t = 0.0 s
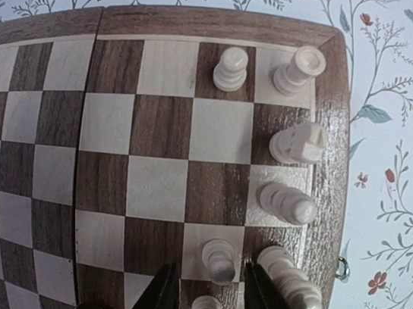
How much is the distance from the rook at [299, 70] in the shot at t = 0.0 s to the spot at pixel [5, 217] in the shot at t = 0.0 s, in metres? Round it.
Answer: 0.18 metres
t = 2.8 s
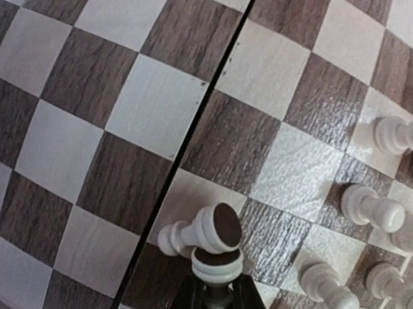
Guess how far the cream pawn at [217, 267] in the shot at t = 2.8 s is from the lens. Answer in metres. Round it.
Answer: 0.08 metres
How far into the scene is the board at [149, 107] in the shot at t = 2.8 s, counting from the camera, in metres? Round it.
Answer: 0.10 metres
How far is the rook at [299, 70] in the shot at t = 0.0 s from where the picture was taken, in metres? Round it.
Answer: 0.10 metres
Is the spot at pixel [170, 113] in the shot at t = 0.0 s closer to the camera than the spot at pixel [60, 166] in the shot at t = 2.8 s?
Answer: No
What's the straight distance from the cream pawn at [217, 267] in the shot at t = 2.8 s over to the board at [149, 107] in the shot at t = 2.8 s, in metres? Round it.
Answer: 0.06 metres
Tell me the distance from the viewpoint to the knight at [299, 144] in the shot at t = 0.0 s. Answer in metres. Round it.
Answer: 0.09 metres
